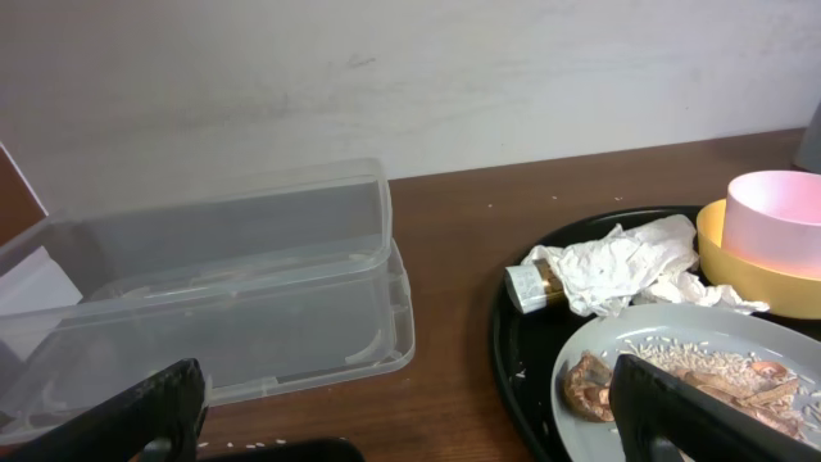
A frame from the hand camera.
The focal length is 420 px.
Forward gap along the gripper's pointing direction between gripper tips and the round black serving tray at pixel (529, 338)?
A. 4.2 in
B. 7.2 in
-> B. 7.2 in
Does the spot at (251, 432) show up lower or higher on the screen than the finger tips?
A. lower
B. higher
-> A. lower
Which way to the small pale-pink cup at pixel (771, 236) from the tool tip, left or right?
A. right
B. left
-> A. right
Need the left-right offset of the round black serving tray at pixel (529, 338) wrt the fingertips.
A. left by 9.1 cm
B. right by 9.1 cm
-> B. right by 9.1 cm
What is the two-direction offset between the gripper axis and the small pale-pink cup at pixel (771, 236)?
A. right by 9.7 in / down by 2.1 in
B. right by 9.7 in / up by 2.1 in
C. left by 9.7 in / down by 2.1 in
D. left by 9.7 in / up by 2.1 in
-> A. right by 9.7 in / down by 2.1 in
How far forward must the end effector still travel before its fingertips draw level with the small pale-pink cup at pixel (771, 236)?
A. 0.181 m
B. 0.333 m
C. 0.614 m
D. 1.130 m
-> A. 0.181 m
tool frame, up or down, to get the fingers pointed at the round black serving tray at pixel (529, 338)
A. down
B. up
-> A. down
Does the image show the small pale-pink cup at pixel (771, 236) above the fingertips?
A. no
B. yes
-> B. yes
